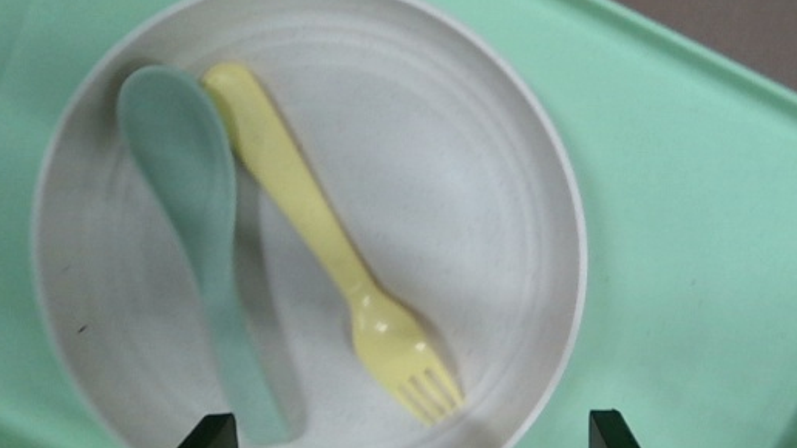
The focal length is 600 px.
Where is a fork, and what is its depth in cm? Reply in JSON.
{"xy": [335, 251], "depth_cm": 22.6}
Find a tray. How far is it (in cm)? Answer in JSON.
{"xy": [700, 221], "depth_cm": 22.9}
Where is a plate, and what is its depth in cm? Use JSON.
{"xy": [420, 147], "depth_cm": 22.8}
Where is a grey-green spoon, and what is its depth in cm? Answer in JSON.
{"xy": [206, 241], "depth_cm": 21.7}
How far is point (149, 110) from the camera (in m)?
0.208
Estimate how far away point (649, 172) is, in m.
0.228
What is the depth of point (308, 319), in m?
0.237
